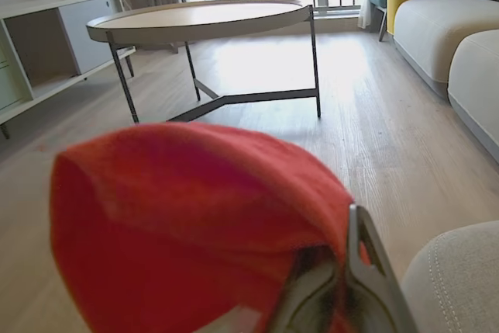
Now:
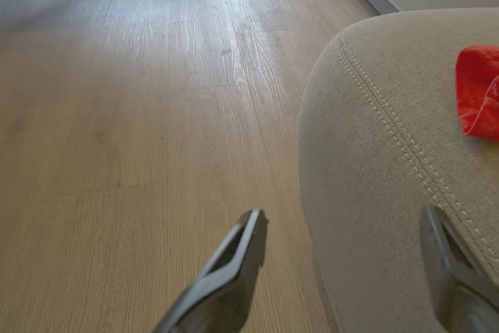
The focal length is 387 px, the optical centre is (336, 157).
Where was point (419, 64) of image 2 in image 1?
out of view
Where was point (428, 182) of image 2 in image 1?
out of view
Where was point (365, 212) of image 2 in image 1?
out of view
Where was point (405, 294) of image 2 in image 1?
out of view
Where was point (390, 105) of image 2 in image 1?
out of view
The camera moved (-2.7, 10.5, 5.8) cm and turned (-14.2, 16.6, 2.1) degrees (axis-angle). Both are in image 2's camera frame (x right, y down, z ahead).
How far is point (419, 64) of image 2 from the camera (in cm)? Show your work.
Match in image 1: out of view, so can't triangulate
Depth ≈ 29.3 cm
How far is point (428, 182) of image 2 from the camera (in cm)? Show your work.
Match in image 1: out of view, so can't triangulate
Depth ≈ 22.4 cm
